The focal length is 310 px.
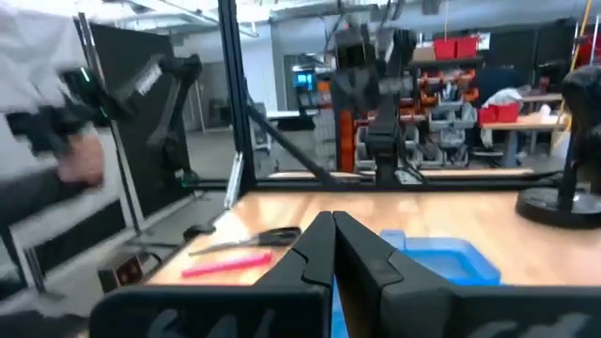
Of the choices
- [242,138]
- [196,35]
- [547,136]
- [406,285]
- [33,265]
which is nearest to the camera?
[406,285]

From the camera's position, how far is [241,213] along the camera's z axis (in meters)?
0.66

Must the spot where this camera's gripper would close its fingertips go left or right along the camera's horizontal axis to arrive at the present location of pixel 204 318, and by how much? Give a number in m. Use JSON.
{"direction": "left", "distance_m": 0.022}

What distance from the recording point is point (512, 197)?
2.015ft

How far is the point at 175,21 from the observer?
13.834 ft

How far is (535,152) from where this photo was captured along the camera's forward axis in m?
3.15

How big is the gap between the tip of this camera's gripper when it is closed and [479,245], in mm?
448

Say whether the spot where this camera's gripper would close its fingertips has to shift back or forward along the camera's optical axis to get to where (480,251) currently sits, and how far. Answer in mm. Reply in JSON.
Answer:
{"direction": "forward", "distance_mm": 335}

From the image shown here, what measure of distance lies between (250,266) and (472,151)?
2.16m

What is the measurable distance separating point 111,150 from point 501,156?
2.89 m

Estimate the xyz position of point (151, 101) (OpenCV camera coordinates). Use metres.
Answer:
(-1.337, -0.609, 2.696)

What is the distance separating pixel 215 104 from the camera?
4560 millimetres

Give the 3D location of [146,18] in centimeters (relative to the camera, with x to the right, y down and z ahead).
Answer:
(-200.0, -196.0, 389.5)

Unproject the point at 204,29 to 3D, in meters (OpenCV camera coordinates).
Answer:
(-1.399, -2.014, 4.336)

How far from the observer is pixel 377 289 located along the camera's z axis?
6.0 centimetres

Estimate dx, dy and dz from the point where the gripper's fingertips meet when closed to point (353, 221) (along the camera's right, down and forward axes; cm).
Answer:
(0.6, -0.3, -1.3)

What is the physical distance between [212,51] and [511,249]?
466.5 cm

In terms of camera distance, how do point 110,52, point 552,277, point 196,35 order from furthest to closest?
point 196,35
point 110,52
point 552,277

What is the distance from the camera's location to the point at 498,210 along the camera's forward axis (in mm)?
565

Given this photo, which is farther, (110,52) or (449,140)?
(110,52)

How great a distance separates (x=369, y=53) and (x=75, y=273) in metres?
2.33

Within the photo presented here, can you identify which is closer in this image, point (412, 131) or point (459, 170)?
point (459, 170)

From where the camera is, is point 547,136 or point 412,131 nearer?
point 412,131

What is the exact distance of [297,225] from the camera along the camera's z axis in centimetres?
57.7

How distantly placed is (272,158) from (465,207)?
10.116 ft

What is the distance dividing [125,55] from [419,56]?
7.392 feet

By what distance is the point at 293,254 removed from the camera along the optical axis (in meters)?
0.07
